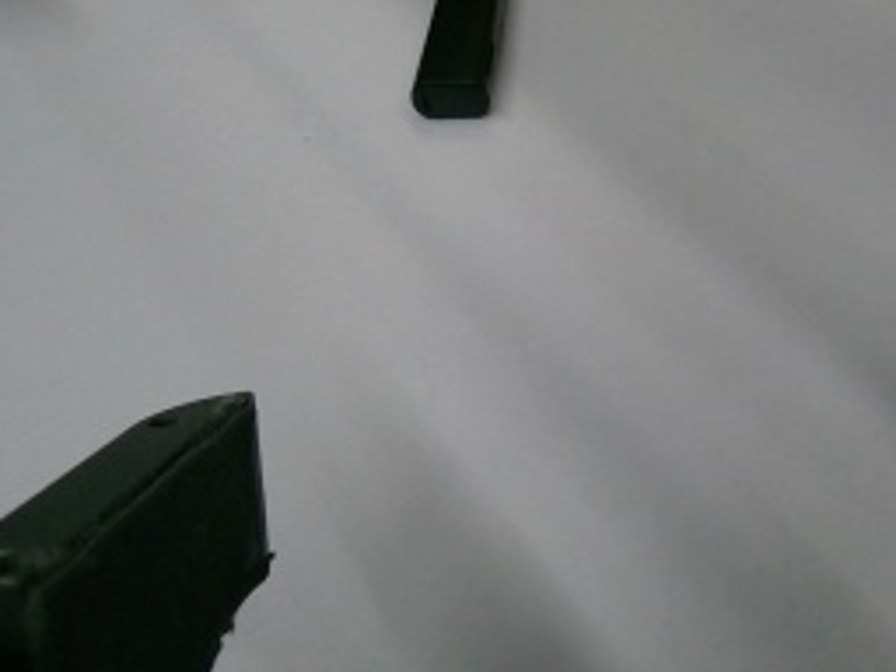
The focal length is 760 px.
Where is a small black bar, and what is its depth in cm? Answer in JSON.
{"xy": [453, 82], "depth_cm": 17.6}
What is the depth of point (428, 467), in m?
0.138
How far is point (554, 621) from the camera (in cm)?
12.2
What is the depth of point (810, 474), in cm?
13.1
